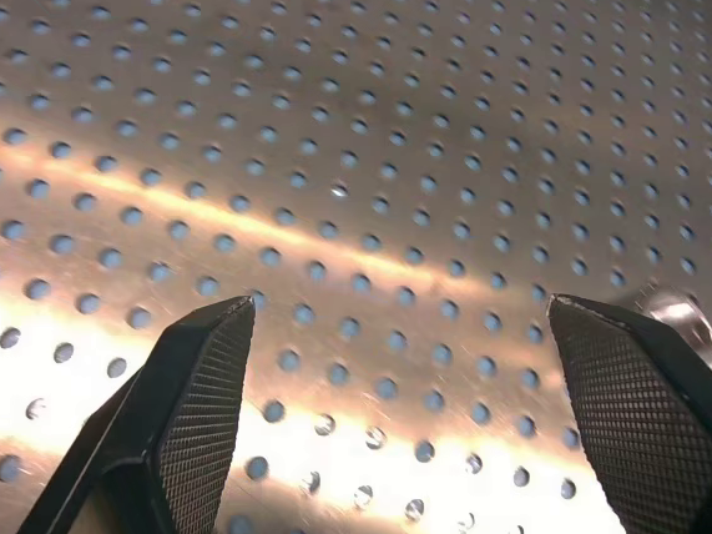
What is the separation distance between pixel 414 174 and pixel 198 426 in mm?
154

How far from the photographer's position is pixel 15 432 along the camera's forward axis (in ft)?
0.46

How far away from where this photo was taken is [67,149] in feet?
0.57

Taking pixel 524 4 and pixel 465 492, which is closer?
pixel 465 492

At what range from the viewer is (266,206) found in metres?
0.18

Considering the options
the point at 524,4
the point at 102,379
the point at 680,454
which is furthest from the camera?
the point at 524,4

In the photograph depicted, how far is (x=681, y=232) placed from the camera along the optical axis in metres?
0.23

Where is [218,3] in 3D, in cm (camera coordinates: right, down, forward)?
(-6.2, -11.8, 21.5)

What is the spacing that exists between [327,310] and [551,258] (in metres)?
0.10

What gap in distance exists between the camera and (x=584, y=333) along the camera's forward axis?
9.1 centimetres

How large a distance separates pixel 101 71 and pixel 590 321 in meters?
0.20

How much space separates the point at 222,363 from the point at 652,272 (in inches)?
7.91

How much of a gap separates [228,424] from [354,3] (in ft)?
0.71

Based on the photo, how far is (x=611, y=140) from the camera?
9.34 inches

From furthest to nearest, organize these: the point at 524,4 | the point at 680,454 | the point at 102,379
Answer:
the point at 524,4
the point at 102,379
the point at 680,454

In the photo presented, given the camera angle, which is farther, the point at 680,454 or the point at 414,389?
the point at 414,389

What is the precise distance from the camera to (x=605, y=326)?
0.08 metres

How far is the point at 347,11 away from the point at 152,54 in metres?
0.09

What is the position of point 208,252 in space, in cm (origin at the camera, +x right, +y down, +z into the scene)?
(-5.2, -0.5, 17.2)

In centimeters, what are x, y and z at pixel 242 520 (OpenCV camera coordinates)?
(-3.3, 7.4, 14.3)

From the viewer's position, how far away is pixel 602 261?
0.692 feet

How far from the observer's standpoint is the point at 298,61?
0.21 meters

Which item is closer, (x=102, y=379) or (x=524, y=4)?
(x=102, y=379)
